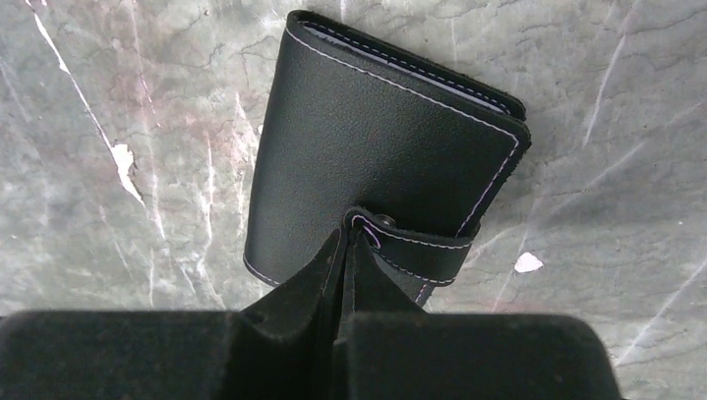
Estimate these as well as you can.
The image puts the spot at (565, 286) at a depth of 153 mm.
The spot at (641, 203) sits 127 mm from the camera.
The scene depth at the spot at (556, 139) is 125 mm.
The spot at (275, 11) appears at a camera distance of 131 mm.
The spot at (348, 16) sits 124 mm from the camera.
Measured from the camera, the spot at (575, 151) is 125 mm away.
